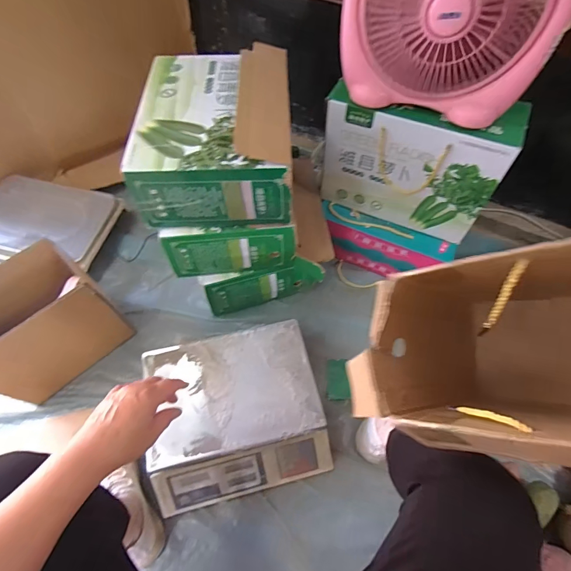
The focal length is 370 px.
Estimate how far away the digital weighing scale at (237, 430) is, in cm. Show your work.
Edge pixels: (145, 458), (322, 406)
True span ≈ 37.7 cm
Apparent span = √((322 − 145)² + (458 − 406)²) = 184 px
Distance from the camera = focal length × true span / apparent span = 370 × 37.7 / 184 = 75.8 cm
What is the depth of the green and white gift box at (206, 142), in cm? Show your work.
Edge pixels: (208, 54), (208, 226)
True span ≈ 32.6 cm
Apparent span = 226 − 54 = 172 px
Distance from the camera = focal length × true span / apparent span = 370 × 32.6 / 172 = 70.1 cm
